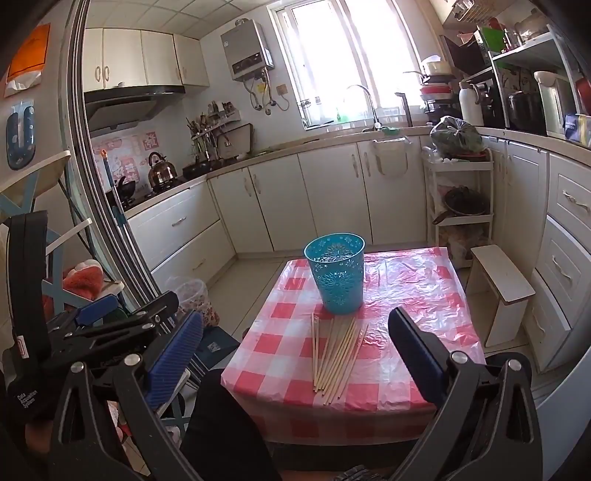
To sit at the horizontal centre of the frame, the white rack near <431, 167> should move left.
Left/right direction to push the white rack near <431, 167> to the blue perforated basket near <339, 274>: left.
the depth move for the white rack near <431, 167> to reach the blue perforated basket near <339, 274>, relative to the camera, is closer
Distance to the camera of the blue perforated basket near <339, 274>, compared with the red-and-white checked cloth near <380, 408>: farther.
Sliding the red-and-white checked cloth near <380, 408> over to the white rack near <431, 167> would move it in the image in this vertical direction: up.
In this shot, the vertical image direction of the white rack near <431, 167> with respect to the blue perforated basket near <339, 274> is up.
